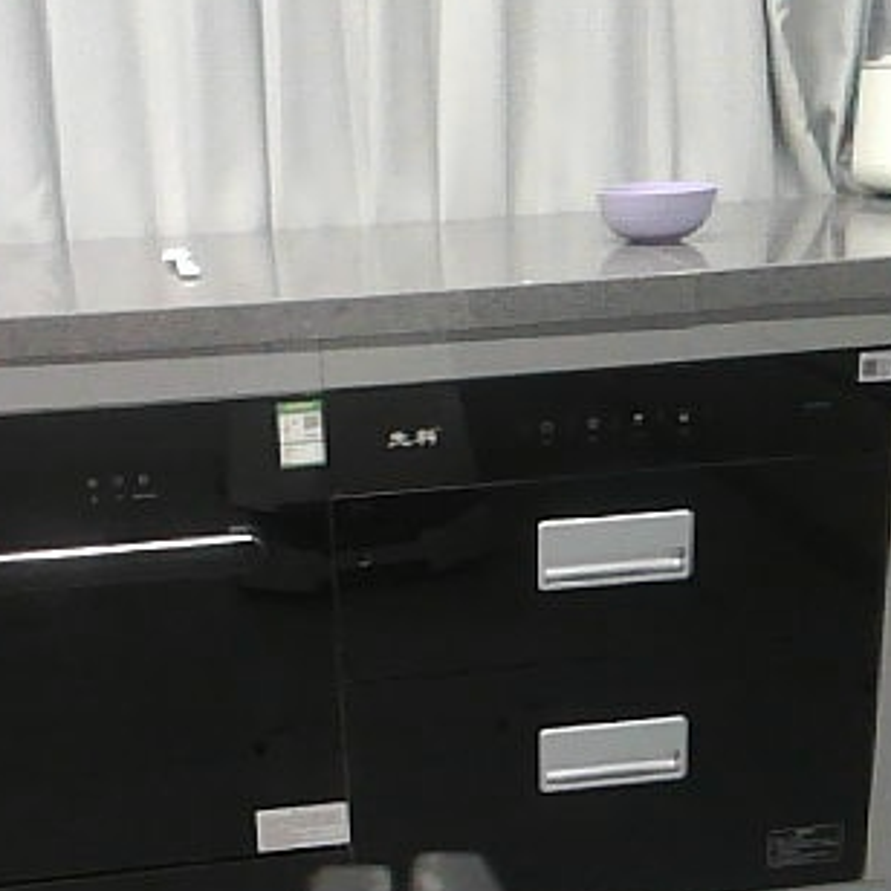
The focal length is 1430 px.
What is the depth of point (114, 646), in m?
1.43
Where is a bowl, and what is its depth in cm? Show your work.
Location: (655, 215)
Edge pixels: (603, 214), (710, 214)
Span in the image = 710 − 603 = 107 px
Actual span ≈ 11.4 cm
Distance = focal length × actual span ÷ span in the image = 1430 × 11.4 ÷ 107 = 152.4 cm
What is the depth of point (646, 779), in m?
1.58
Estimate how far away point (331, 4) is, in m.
1.86
